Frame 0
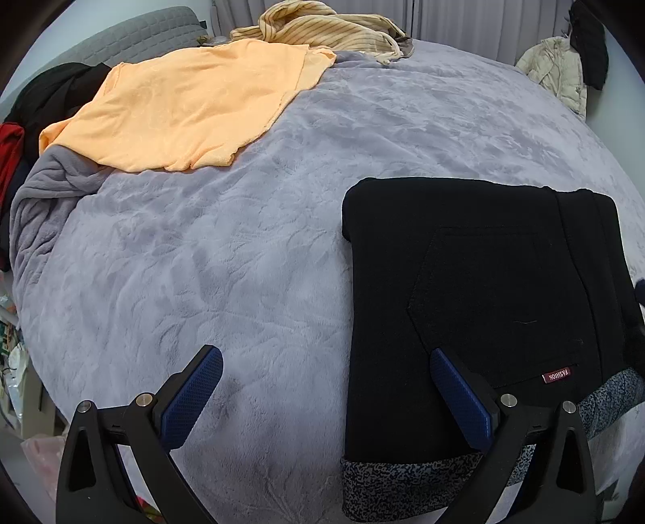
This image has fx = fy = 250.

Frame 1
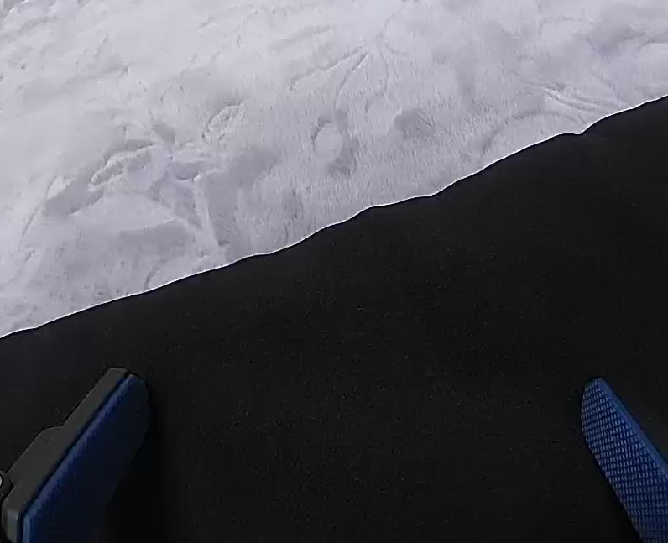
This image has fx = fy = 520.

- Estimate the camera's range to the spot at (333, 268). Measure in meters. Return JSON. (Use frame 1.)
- {"value_m": 0.120}
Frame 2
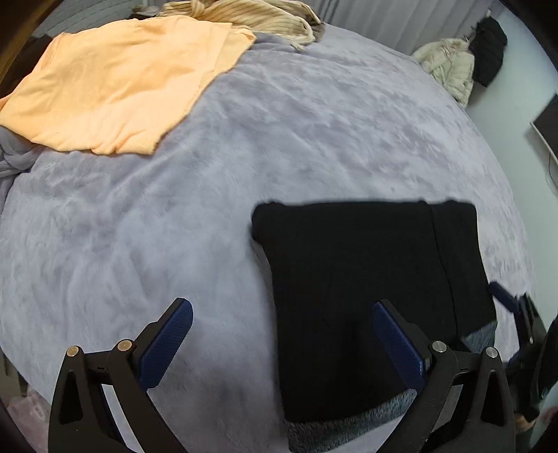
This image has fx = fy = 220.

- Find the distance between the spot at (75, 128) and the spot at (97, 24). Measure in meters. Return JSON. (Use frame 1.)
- {"value_m": 0.085}
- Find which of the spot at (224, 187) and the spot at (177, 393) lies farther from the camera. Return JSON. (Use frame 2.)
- {"value": "spot at (224, 187)"}
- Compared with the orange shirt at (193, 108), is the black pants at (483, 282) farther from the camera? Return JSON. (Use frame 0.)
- {"value": false}
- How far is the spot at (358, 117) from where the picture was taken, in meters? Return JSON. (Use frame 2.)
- {"value_m": 0.329}
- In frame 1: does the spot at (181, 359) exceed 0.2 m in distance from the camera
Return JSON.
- {"value": false}
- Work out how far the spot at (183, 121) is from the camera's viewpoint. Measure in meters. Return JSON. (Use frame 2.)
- {"value_m": 0.252}
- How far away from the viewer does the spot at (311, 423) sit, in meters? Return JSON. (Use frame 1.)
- {"value_m": 0.103}
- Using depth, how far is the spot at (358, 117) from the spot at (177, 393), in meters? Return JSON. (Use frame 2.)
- {"value_m": 0.460}
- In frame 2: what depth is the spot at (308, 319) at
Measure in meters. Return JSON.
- {"value_m": 0.147}
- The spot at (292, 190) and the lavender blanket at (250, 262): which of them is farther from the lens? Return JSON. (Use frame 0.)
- {"value": "spot at (292, 190)"}
